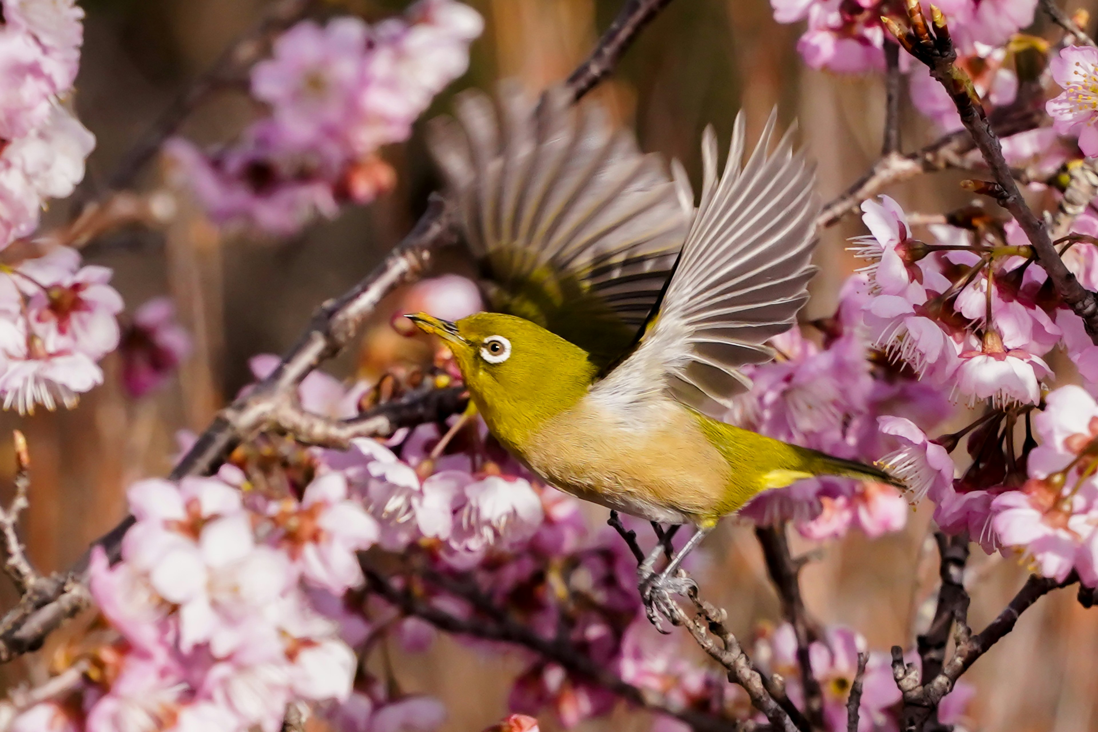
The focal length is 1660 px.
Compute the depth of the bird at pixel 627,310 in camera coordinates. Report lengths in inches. 13.7 inches
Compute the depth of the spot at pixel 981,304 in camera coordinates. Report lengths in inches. 10.7 inches
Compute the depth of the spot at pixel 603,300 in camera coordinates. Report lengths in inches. 13.7 inches
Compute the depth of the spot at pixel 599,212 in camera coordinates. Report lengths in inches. 13.1 inches
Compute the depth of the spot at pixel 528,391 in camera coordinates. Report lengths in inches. 12.9 inches
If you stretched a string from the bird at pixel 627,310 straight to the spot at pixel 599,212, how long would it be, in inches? 1.0 inches
